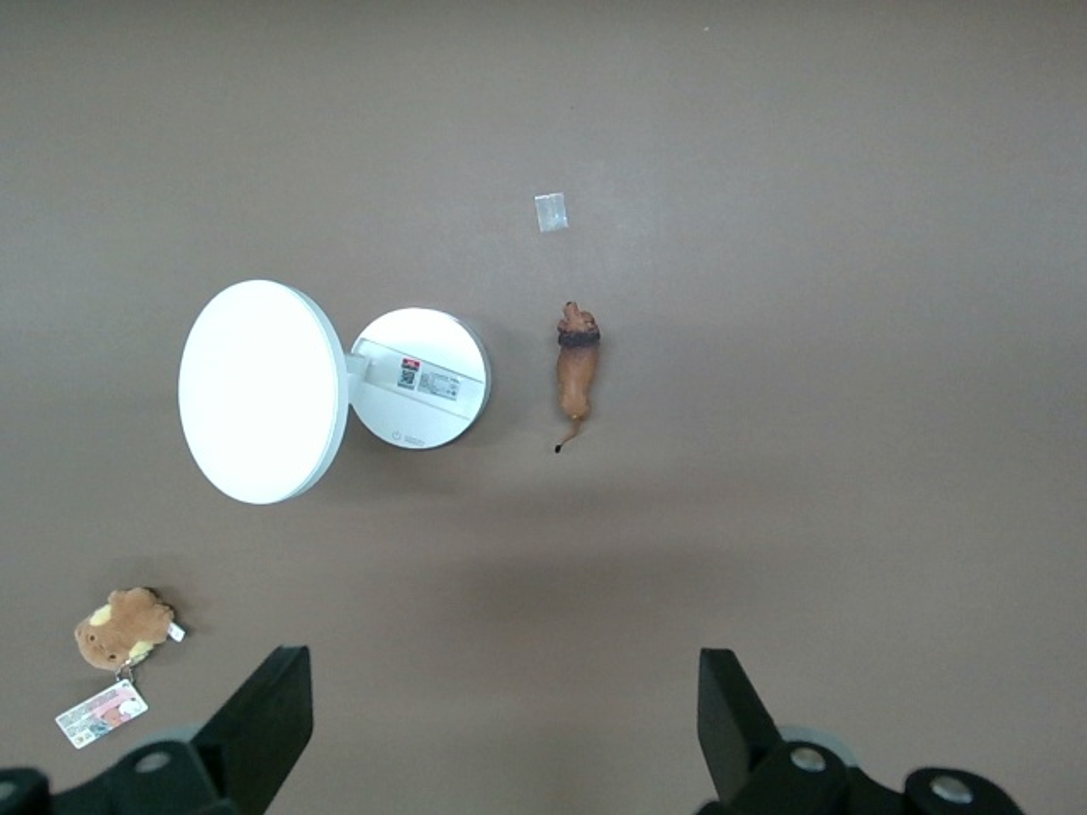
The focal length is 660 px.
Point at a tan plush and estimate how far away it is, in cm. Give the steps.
Position in the image: (119, 635)
Opposite edges: (102, 606), (146, 653)
Size in pixels = √((146 - 102)² + (653 - 606)²) = 64 px
True size ≈ 5.8 cm
Distance = focal length · true size / size in pixels = 660 · 5.8 / 64 = 59.8 cm
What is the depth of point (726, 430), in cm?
57.4
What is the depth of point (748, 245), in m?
0.556
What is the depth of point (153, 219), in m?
0.574
